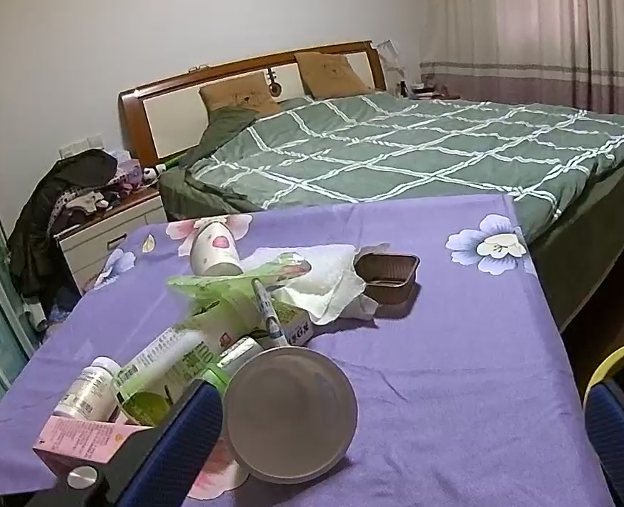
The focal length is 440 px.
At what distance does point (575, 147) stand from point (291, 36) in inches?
82.63

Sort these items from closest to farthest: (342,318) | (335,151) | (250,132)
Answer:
(342,318), (335,151), (250,132)

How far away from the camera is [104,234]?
1992 mm

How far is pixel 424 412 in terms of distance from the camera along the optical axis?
31.4 centimetres

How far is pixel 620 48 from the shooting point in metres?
2.138

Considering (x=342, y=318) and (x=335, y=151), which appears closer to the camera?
(x=342, y=318)

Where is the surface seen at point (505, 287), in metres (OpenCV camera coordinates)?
(0.206, 0.037, 0.436)

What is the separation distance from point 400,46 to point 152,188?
2327 mm

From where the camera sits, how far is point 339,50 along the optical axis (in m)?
2.963

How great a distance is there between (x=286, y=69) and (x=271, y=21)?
1.195 feet

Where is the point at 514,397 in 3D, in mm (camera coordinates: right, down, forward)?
(153, 113, 301)

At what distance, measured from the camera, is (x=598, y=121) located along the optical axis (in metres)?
1.720

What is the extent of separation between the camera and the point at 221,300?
1.294 ft

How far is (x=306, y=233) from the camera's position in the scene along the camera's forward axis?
0.641 m

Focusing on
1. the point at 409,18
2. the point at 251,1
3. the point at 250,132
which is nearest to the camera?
the point at 250,132

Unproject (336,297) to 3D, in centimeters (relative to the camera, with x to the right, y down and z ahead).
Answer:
(2.5, 4.5, 44.8)

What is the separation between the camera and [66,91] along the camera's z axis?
205.1 centimetres

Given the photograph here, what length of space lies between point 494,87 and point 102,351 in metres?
3.356

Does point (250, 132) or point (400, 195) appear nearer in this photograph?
point (400, 195)

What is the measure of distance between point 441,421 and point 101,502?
280mm

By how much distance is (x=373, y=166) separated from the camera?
5.050 ft

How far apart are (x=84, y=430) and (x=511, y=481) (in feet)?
1.038

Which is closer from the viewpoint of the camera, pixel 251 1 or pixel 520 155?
pixel 520 155
